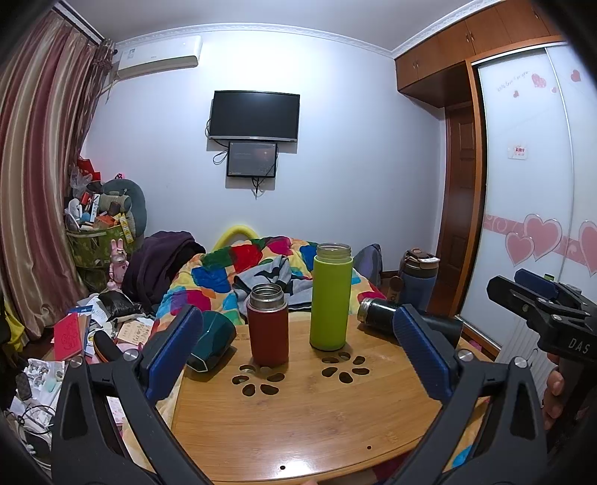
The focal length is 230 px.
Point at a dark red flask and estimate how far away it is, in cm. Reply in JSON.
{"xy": [269, 329], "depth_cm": 30.3}
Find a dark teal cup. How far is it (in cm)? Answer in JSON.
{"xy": [210, 344], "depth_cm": 29.4}
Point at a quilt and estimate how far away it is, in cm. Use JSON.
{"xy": [223, 276], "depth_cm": 88.0}
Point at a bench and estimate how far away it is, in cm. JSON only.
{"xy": [306, 410], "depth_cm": 23.6}
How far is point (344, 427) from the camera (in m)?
0.20
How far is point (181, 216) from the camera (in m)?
1.79
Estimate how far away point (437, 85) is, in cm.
150.4
